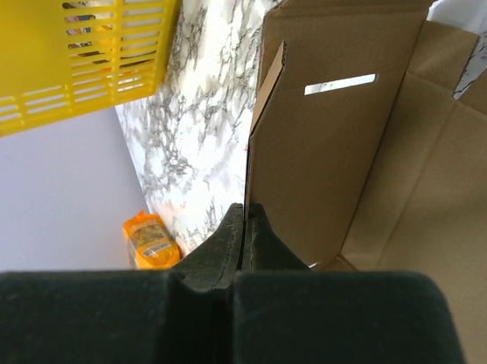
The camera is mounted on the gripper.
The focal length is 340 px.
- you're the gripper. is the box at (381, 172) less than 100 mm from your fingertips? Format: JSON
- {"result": true}
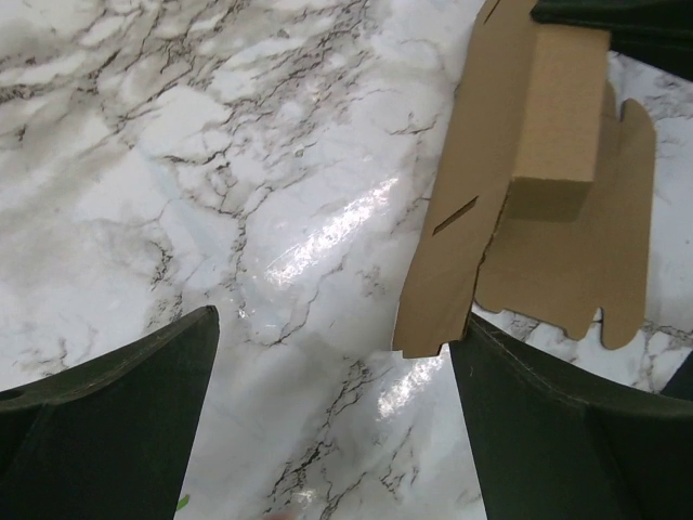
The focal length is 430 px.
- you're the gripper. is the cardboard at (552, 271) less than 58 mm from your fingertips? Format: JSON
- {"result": false}
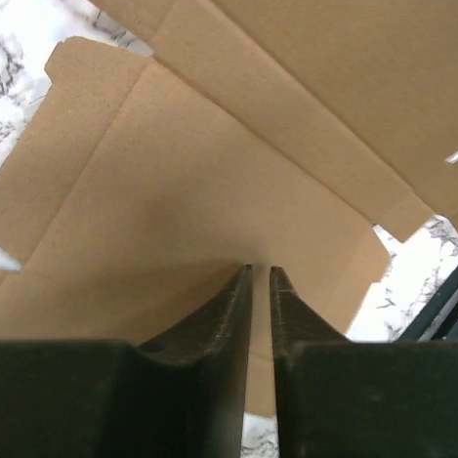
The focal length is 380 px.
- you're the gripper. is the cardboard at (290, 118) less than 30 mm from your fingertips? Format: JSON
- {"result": false}
